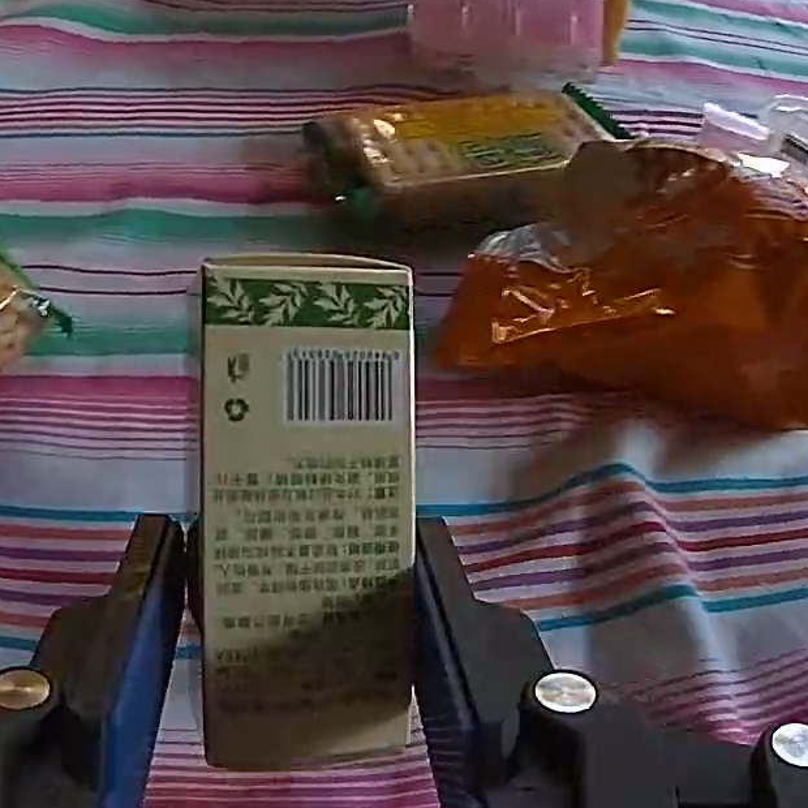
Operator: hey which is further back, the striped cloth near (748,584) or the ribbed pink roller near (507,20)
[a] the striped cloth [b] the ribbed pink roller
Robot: b
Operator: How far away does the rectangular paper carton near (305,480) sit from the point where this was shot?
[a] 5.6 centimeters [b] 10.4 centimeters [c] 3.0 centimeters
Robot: b
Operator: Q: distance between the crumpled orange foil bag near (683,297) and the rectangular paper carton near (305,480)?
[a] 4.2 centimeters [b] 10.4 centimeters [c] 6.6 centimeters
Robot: b
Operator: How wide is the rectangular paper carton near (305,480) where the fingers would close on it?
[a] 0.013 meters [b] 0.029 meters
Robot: b
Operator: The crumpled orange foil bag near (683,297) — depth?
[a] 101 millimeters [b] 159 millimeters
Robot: b
